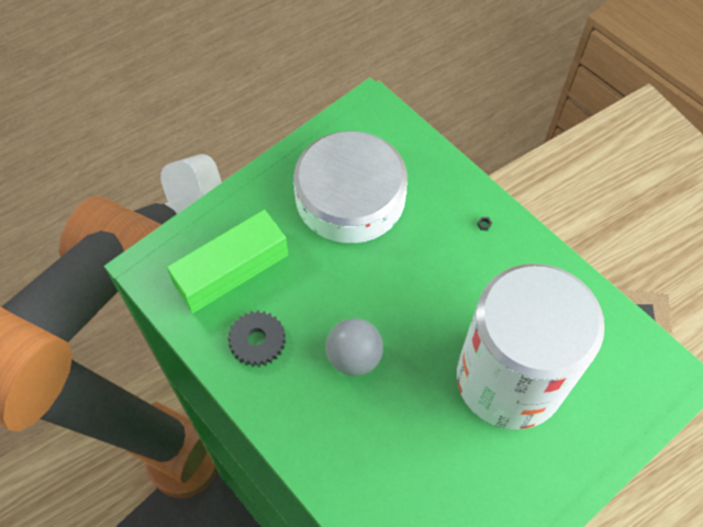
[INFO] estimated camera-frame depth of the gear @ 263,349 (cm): 60
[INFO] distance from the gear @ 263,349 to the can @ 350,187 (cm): 14
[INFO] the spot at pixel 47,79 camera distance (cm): 241
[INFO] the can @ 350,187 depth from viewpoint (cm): 63
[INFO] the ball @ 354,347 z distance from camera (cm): 57
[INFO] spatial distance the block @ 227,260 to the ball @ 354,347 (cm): 11
